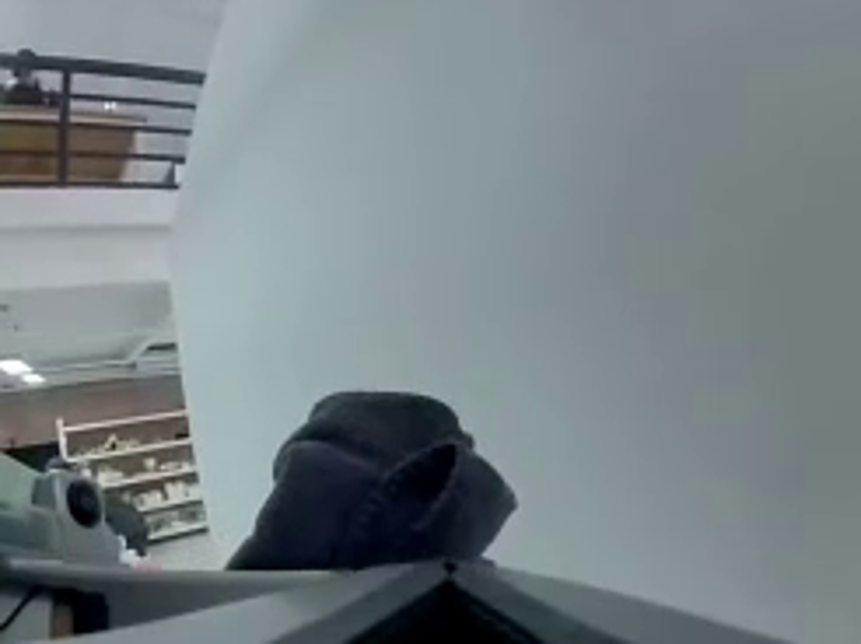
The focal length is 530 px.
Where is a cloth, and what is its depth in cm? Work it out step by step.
Pixel: (369, 470)
Edges: (274, 481), (505, 481)
Size in pixels = 505 − 274 = 231 px
Actual size ≈ 6.7 cm
Depth = focal length × actual size / size in pixels = 530 × 6.7 / 231 = 15.4 cm
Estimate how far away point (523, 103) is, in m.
0.285
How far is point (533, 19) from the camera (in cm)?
27.4
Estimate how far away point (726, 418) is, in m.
0.211
